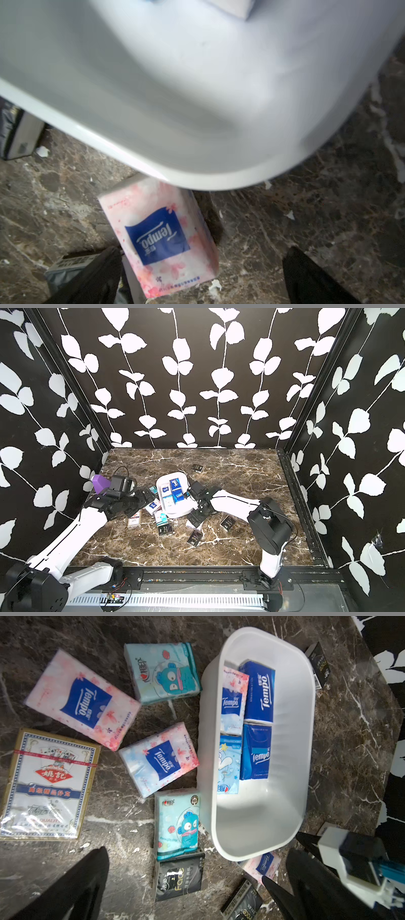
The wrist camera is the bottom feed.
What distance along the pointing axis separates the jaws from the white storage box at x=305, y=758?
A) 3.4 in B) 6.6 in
B)
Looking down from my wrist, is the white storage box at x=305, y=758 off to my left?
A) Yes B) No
B)
